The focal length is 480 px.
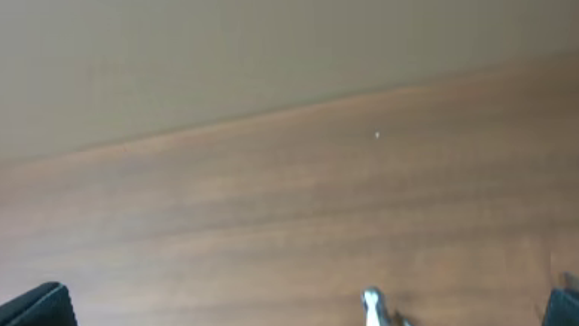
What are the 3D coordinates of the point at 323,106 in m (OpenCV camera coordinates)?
(0.047, -0.076, 0.645)

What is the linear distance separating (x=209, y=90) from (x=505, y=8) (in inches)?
15.71

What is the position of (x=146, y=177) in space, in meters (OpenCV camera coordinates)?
(-0.185, 0.019, 0.640)

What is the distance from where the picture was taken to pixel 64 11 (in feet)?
2.104

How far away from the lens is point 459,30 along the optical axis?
573mm

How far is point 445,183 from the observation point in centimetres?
45.1

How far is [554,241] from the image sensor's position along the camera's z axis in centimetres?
36.1

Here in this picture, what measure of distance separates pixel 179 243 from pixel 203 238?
2.6cm

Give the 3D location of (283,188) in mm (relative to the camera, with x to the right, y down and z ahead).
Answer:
(-6, 27, 526)

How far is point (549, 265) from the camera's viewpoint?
13.62 inches

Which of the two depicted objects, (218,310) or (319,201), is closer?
(218,310)

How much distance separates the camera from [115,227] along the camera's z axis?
0.570 meters

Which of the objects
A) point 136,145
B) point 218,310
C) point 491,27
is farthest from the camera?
point 136,145

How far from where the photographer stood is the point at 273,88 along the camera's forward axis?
664 millimetres

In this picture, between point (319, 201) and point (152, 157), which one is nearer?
point (319, 201)

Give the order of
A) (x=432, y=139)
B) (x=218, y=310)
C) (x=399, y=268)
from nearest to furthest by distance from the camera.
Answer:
(x=399, y=268) → (x=218, y=310) → (x=432, y=139)

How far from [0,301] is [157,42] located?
35.4 centimetres

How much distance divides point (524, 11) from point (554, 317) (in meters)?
0.550

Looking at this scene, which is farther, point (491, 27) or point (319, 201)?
point (491, 27)

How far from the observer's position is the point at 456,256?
379mm

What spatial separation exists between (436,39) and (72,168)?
1.815 feet

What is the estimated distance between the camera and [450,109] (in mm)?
547

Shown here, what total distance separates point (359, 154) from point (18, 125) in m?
0.564
